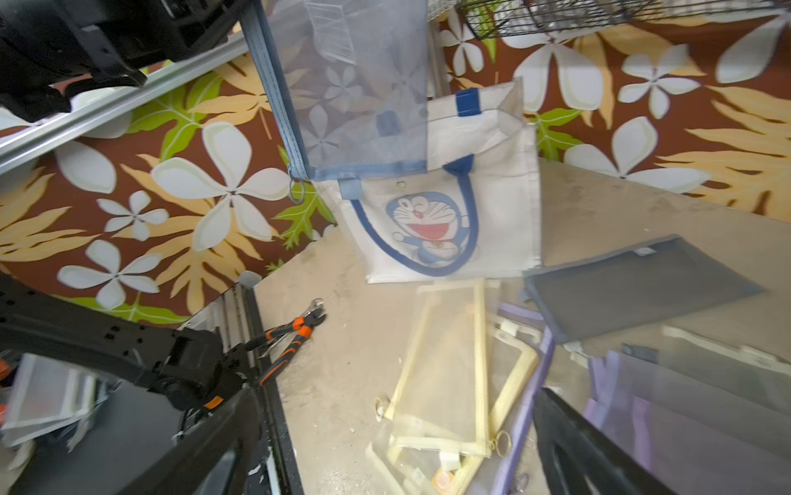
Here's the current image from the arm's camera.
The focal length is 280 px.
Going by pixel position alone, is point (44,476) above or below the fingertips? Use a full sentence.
Point (44,476) appears below the fingertips in the image.
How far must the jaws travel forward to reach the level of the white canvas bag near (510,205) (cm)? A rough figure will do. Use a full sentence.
In the gripper's forward direction, the gap from the tips to the white canvas bag near (510,205) measures 30 cm.
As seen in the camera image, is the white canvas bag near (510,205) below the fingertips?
No.
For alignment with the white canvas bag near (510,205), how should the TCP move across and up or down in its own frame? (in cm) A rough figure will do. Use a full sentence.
To center the white canvas bag near (510,205) on the tool axis, the gripper moves 15 cm to the right and 3 cm down.
